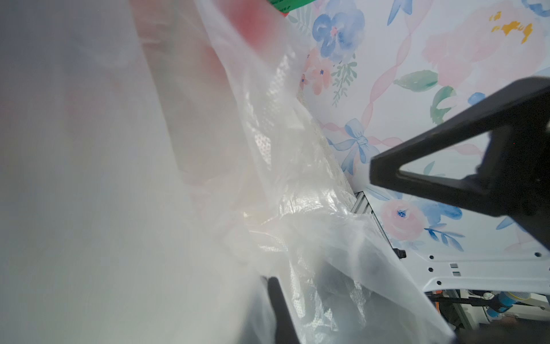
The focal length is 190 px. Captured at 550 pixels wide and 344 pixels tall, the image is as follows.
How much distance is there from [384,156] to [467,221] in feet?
2.111

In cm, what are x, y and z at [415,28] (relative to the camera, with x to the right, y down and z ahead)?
(33.9, -32.3, 45.1)

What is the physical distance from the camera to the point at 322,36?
1.891ft

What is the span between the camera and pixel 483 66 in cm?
41.0

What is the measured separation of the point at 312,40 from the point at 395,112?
31.9 cm

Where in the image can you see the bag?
[208, 179]

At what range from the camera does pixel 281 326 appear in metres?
0.064

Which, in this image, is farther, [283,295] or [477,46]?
[477,46]

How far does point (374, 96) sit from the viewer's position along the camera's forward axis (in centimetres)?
54.6

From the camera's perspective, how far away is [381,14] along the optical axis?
47.8cm

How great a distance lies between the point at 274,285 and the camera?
8.5cm

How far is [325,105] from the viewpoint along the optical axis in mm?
639

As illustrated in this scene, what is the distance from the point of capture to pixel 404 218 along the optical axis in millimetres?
618

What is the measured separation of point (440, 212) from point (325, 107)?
17.59 inches

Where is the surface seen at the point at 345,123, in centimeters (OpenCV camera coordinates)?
(23.9, -15.4, 62.0)

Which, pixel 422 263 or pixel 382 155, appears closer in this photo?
pixel 382 155

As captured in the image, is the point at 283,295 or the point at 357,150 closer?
the point at 283,295

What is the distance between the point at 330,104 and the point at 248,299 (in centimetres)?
60.3
